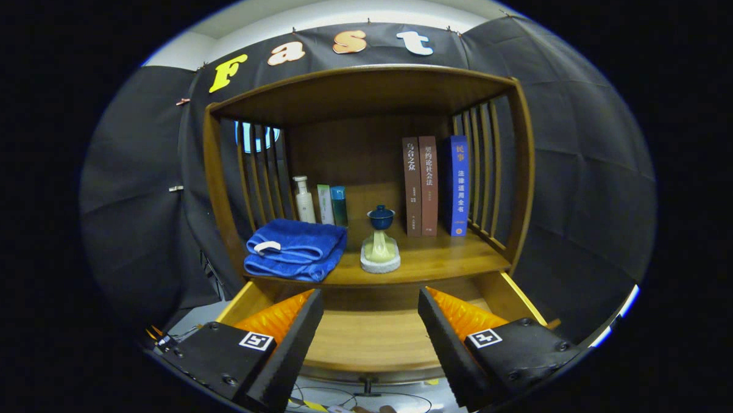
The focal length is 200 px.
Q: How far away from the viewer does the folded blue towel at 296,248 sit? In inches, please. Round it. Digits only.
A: 14
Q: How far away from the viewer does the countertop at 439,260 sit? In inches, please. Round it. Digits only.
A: 14
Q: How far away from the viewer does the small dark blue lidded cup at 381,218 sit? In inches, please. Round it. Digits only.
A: 20
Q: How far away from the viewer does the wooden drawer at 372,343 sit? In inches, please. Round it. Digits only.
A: 11
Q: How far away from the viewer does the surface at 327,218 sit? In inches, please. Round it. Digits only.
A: 22
